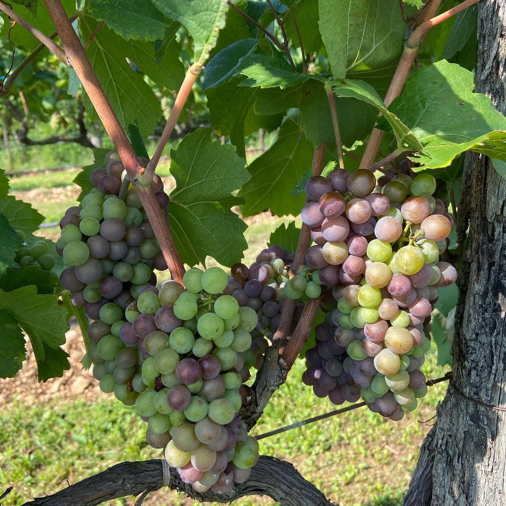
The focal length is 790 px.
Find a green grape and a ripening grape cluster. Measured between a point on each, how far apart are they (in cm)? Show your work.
Green grape: at (409, 260), depth ≈ 41.3 cm
Ripening grape cluster: at (374, 284), depth ≈ 42.4 cm
Gap in the image plane ≈ 2.1 cm
Depth gap = 42.4 - 41.3 = 1.1 cm
Distance = √(gap in the image plane² + depth gap²) = √(2.1² + 1.1²) = 2.4 cm
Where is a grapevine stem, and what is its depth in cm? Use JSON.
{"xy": [172, 119], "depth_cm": 40.6}
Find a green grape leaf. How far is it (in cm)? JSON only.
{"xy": [207, 199], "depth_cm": 49.6}
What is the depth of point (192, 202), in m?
0.50
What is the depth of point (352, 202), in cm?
42.3
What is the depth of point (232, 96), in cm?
57.4
